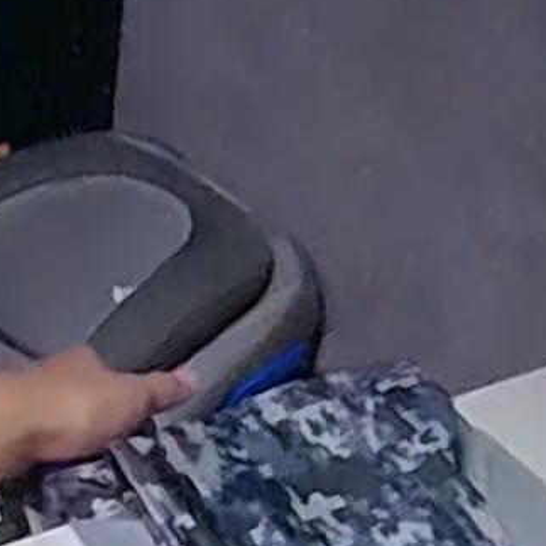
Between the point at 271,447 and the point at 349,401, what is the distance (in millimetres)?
48

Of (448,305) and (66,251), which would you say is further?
(66,251)

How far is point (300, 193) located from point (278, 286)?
0.085 m

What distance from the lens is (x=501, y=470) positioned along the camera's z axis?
1.989 feet

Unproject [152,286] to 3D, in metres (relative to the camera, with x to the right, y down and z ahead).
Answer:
(-0.106, 0.012, 1.090)

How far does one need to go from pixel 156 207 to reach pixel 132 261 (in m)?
0.071

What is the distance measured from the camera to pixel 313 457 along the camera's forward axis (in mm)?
582

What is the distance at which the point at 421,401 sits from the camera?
616mm

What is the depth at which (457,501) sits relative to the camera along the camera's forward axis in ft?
1.815

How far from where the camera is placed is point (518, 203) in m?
0.915

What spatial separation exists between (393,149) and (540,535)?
1.745 feet

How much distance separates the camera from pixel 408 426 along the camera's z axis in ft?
1.949

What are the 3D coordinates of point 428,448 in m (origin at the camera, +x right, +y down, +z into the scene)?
(0.072, 0.082, 0.582)

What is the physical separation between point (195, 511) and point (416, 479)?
0.352ft

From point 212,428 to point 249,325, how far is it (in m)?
0.503

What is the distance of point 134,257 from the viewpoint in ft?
4.315

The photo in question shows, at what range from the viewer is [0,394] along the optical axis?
521 mm

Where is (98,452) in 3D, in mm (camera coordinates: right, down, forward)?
(-79, 82, 555)

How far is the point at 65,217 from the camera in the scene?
1.258 m

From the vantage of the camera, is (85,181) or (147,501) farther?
(85,181)

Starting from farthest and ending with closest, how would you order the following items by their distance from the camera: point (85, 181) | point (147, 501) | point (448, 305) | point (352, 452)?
point (85, 181), point (448, 305), point (352, 452), point (147, 501)

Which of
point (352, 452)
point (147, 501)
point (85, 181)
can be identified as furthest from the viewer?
point (85, 181)

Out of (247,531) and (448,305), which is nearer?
(247,531)
